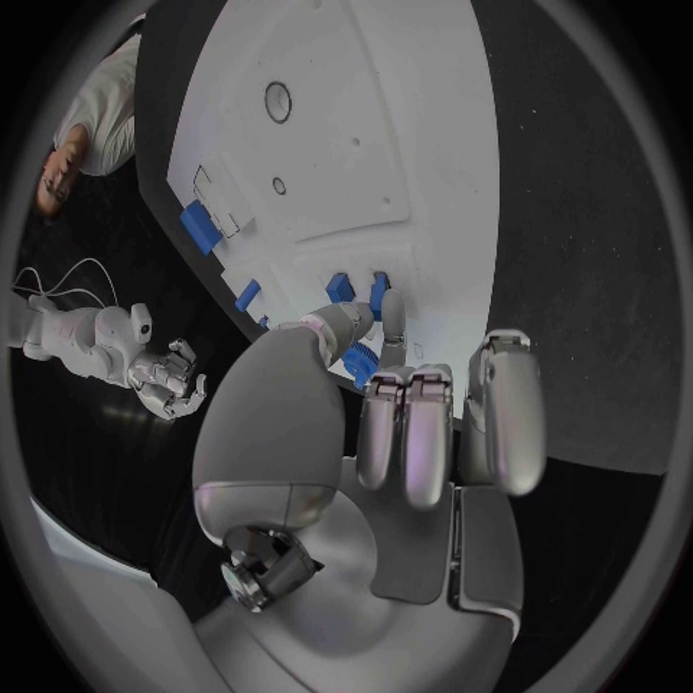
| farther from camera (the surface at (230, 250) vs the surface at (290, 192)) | surface at (230, 250) |
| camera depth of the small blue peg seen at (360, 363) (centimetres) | 24.5 |
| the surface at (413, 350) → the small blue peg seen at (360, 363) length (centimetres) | 7.5 |
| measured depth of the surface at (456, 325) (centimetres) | 14.1 |
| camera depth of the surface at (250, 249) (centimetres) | 20.7 |
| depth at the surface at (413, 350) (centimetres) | 19.1 |
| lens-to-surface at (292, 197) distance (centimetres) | 12.5 |
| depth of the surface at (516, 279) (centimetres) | 9.5 |
